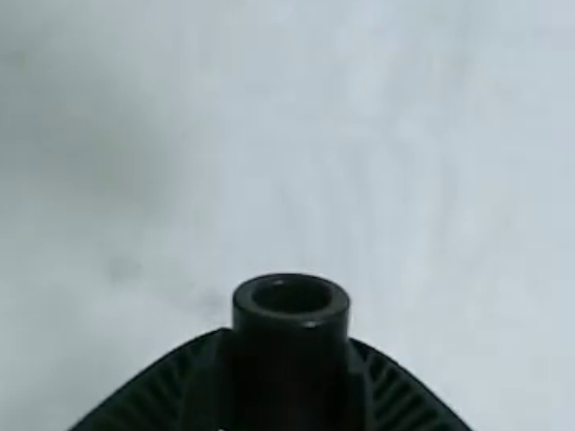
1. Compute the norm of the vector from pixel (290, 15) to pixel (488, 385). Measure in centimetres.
I'd say 11.5 cm.
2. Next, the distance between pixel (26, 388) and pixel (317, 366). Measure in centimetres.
Around 10.4 cm, point to point.
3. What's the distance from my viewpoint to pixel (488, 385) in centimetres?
Somewhere near 19.9 cm.
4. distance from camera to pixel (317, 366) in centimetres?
Close to 12.3 cm.
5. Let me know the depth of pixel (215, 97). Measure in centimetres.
That's 19.0 cm.
